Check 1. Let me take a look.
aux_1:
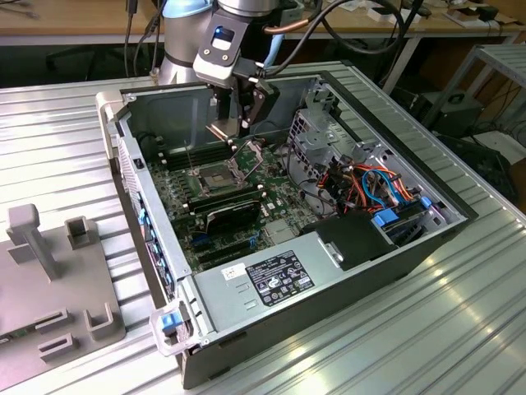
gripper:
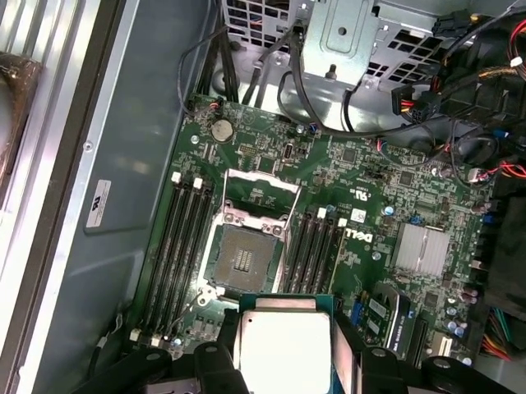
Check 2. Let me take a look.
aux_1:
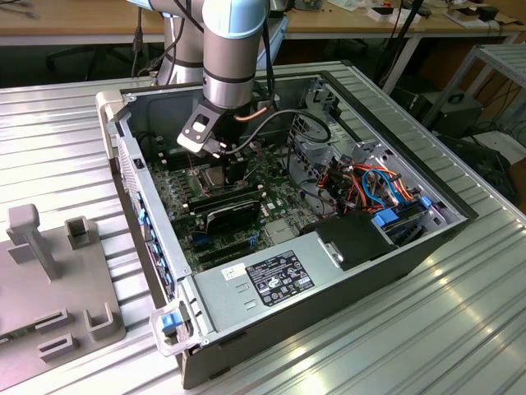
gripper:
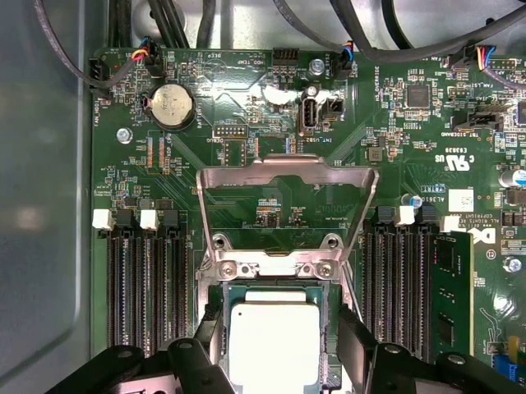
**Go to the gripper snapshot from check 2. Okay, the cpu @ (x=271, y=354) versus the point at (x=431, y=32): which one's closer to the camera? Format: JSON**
{"estimate": "cpu @ (x=271, y=354)"}

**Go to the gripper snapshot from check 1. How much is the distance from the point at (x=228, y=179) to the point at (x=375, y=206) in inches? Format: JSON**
{"estimate_in": 5.6}

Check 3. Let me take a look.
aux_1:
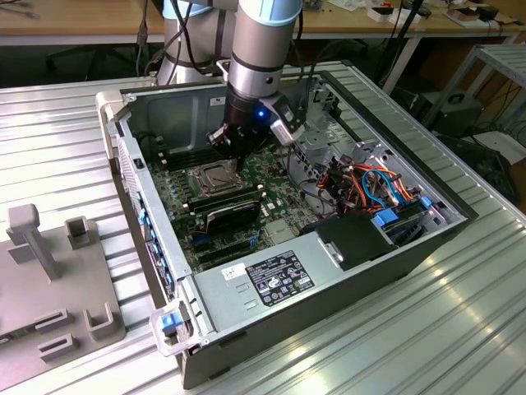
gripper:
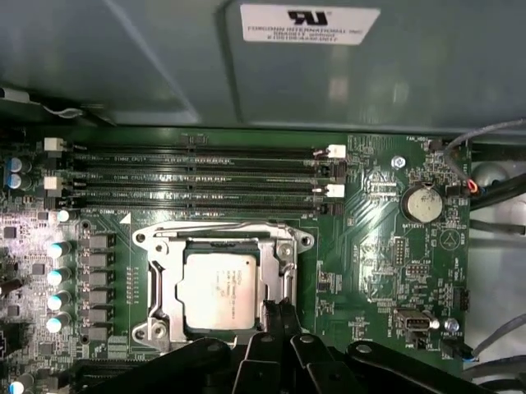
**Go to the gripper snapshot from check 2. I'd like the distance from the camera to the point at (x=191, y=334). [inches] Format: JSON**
{"estimate_in": 6.3}

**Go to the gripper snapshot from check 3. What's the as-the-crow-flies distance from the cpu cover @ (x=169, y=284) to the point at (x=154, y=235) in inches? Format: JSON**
{"estimate_in": 1.1}

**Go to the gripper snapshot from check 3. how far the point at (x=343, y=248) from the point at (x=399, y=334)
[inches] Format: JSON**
{"estimate_in": 2.4}

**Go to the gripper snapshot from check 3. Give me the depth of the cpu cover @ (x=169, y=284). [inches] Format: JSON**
{"estimate_in": 7.1}

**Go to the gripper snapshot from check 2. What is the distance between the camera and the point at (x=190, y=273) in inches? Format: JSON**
{"estimate_in": 6.2}

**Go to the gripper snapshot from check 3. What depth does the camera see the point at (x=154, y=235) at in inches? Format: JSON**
{"estimate_in": 7.2}

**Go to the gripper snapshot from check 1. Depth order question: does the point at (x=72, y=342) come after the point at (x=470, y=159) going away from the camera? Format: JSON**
{"estimate": false}

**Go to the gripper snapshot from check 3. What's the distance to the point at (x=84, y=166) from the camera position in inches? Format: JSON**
{"estimate_in": 7.0}

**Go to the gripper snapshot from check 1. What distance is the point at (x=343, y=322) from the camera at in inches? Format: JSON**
{"estimate_in": 5.5}

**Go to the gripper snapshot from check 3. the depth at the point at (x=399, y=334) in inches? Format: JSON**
{"estimate_in": 7.5}

